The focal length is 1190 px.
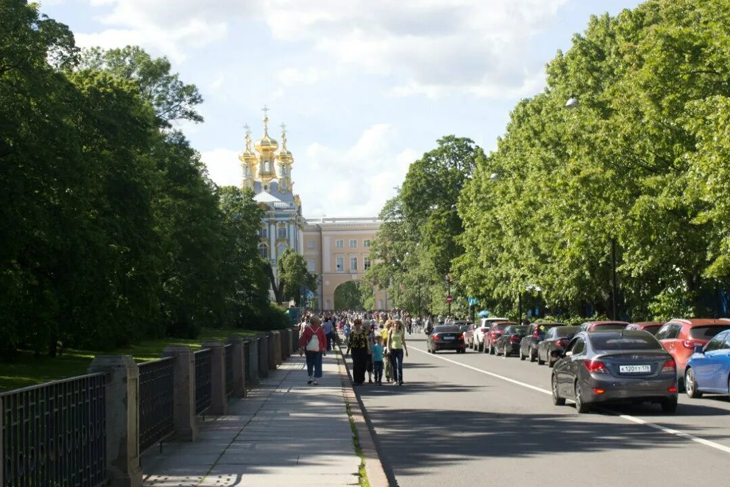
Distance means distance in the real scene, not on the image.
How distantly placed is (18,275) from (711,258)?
20.2 m

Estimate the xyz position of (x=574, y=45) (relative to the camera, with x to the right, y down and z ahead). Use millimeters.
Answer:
(9017, -8479, 51330)

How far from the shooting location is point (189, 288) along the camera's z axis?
59.5m

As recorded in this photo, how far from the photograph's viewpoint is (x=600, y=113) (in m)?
44.5

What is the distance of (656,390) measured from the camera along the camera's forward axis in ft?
63.5

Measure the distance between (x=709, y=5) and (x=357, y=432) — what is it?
75.0ft

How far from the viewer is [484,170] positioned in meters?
74.6

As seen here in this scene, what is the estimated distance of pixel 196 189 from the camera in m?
57.8

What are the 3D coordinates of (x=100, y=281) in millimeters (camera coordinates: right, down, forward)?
(-7703, 1105, 34645)

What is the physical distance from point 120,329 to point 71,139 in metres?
10.7

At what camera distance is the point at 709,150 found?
29.6m

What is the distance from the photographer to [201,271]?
5939cm

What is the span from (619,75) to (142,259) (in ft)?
61.1

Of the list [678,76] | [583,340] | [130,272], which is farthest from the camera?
[130,272]

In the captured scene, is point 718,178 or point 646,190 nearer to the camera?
point 718,178

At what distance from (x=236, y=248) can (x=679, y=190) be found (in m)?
47.0

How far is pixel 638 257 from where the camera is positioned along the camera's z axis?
4183 centimetres

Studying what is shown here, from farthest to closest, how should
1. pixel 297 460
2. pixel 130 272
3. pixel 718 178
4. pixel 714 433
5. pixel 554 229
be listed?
pixel 554 229
pixel 130 272
pixel 718 178
pixel 714 433
pixel 297 460

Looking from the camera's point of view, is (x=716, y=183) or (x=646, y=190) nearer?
(x=716, y=183)

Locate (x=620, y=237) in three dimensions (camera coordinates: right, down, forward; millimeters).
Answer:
(8101, -194, 37964)

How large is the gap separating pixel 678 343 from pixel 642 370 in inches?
304

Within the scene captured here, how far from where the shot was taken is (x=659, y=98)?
35602mm

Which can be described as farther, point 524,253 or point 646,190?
point 524,253
